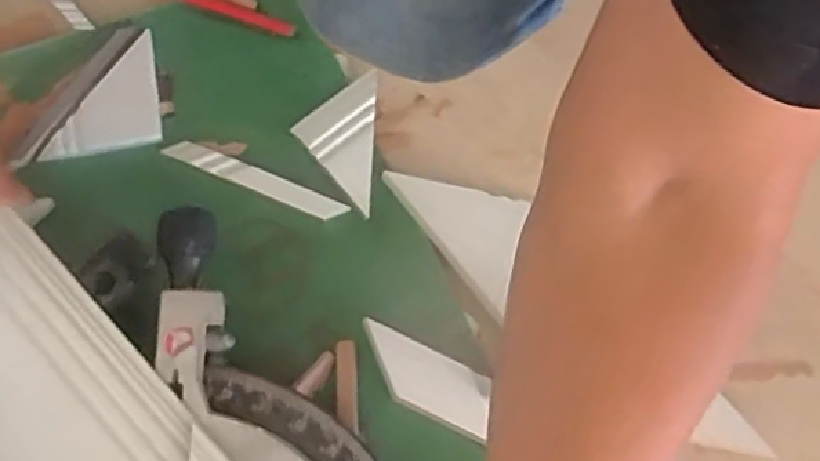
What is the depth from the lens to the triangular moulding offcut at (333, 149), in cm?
62.3
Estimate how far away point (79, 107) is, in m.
0.626
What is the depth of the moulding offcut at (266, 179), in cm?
61.0
